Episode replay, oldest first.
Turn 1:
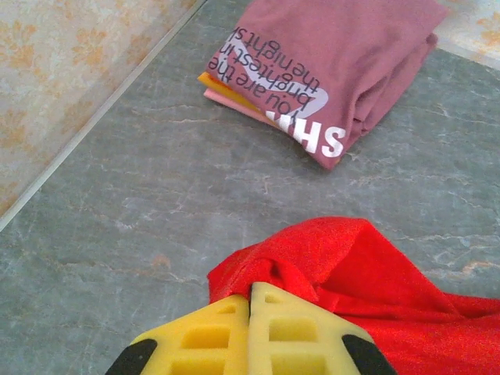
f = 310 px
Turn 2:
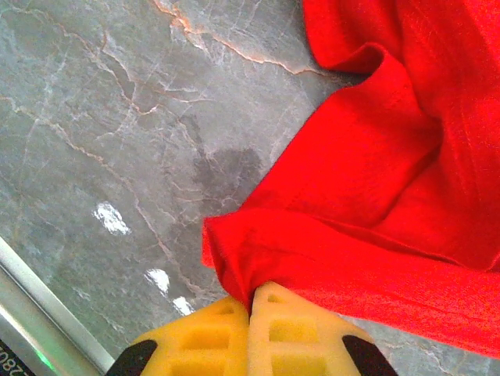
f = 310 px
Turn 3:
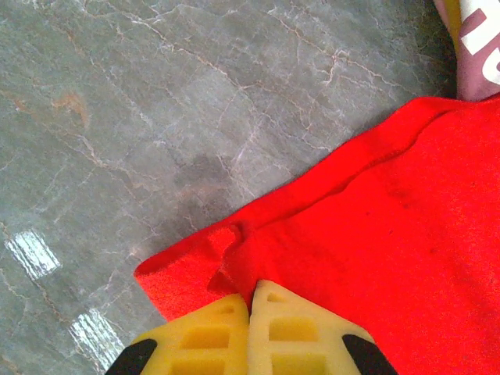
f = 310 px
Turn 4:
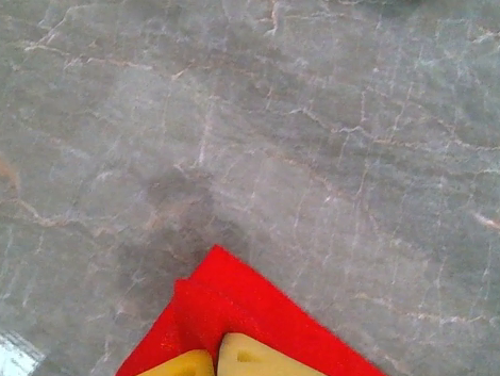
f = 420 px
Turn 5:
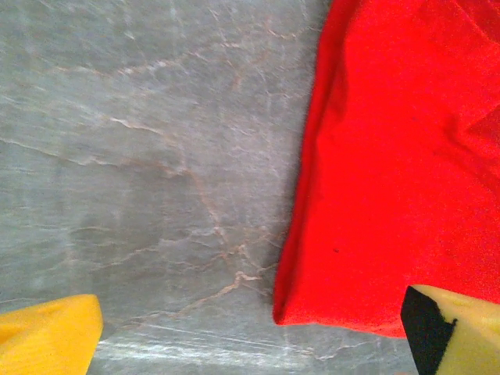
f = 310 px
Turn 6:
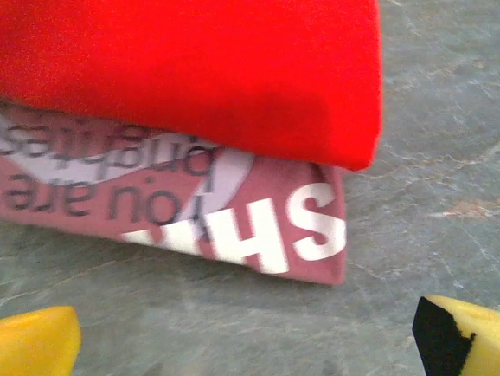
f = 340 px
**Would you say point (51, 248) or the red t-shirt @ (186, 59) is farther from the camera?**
I'd go with point (51, 248).

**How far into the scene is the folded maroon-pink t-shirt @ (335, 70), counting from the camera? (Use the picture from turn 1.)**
About 0.320 m from the camera.

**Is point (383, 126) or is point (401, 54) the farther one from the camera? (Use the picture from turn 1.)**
Point (383, 126) lies farther out.

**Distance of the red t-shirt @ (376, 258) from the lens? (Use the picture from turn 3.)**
Looks like 0.170 m.

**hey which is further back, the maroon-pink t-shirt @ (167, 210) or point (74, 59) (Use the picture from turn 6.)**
The maroon-pink t-shirt @ (167, 210) is more distant.

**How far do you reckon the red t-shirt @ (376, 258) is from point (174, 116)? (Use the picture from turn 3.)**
It's about 0.134 m.

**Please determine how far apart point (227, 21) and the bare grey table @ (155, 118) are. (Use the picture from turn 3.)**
It's about 0.064 m.

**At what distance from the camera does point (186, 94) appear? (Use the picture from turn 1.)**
It's roughly 0.398 m from the lens.

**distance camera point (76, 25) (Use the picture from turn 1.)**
About 0.360 m from the camera.

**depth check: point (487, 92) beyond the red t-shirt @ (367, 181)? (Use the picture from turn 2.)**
no

